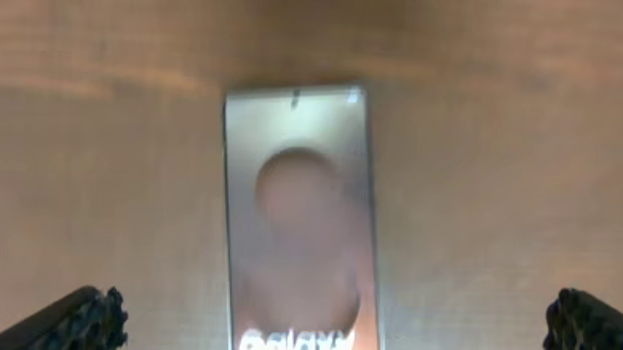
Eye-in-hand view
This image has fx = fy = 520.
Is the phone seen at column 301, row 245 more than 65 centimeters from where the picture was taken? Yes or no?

No

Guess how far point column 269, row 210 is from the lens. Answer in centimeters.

Around 27.0 centimeters.

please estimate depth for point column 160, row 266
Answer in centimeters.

Close to 27.9 centimeters.

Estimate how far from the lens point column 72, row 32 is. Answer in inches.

It's roughly 11.1 inches from the lens.

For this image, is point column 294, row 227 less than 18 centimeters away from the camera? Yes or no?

No

